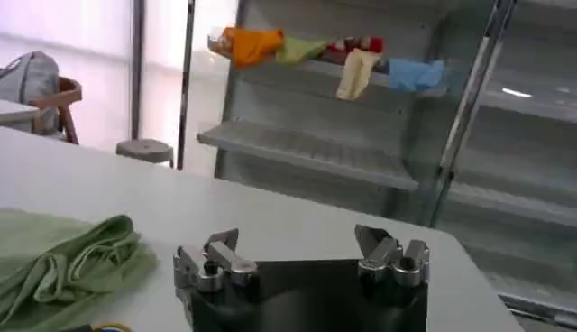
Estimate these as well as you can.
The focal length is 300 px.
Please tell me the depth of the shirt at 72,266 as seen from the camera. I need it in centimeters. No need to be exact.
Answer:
31cm
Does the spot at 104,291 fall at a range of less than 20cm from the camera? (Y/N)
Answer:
N
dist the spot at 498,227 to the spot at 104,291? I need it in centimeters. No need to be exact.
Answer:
165cm
